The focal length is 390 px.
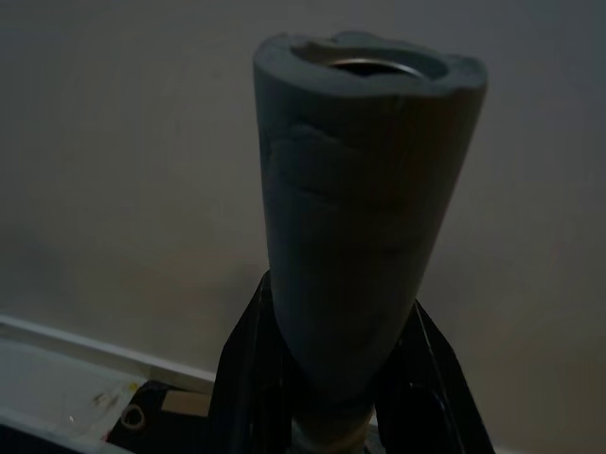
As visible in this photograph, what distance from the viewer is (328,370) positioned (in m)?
0.07

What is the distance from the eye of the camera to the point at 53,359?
34.45 inches

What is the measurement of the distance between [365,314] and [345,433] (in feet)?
0.12

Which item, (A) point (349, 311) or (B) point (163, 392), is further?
(B) point (163, 392)

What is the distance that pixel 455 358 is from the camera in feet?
0.23

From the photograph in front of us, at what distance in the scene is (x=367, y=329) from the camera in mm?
60

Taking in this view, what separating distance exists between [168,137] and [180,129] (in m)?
0.02

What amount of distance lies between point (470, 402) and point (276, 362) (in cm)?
3.2

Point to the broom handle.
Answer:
(365, 218)

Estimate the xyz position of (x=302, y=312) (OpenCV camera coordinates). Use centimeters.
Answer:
(-0.1, 1.3, 6.0)

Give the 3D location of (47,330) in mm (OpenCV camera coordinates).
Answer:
(-567, 226, 840)

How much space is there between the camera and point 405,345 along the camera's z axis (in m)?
0.07

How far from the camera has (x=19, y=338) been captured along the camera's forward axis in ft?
2.90

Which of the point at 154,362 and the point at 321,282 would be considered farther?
the point at 154,362

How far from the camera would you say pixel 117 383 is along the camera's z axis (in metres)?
0.84

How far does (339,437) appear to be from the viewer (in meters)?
0.08

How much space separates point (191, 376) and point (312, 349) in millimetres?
817
